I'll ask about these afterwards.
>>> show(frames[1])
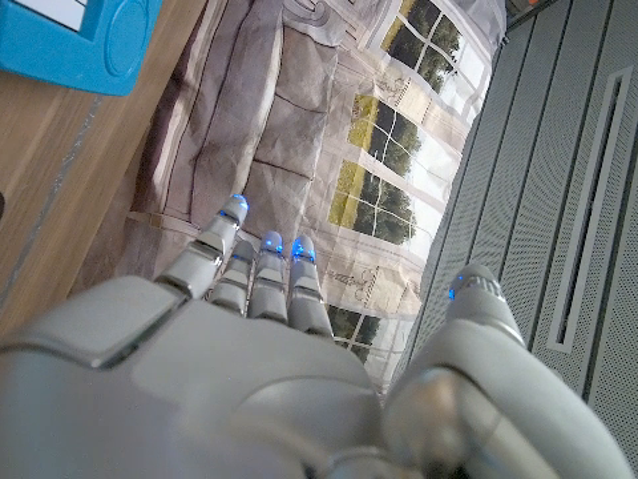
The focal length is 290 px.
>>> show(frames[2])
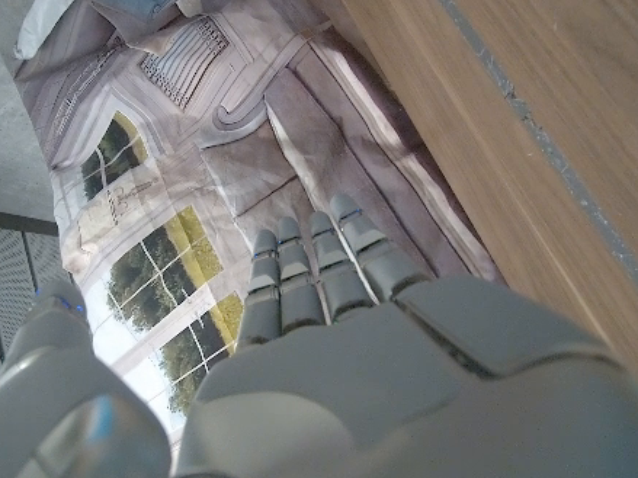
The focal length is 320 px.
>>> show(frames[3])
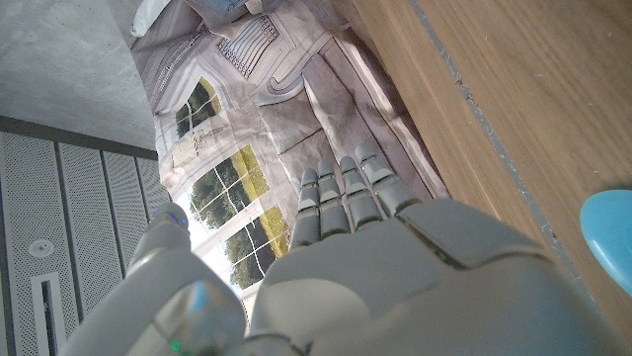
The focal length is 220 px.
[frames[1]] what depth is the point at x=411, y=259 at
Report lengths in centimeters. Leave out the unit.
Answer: 82.2
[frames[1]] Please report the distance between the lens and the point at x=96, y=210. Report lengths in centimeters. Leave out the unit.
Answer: 49.0
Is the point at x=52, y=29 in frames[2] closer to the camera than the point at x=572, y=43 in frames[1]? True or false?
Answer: true
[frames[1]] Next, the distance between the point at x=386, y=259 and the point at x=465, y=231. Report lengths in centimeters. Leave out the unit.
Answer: 126.0
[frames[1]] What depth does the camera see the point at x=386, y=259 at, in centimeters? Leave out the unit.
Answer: 77.3
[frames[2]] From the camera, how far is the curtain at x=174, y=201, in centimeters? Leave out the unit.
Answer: 63.8
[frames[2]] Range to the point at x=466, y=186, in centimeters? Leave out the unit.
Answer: 52.7
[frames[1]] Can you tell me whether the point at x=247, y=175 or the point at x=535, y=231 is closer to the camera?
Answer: point at x=247, y=175
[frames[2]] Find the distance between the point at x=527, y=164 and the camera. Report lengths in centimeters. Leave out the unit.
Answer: 35.9
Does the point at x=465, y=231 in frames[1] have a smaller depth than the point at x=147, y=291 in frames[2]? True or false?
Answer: false
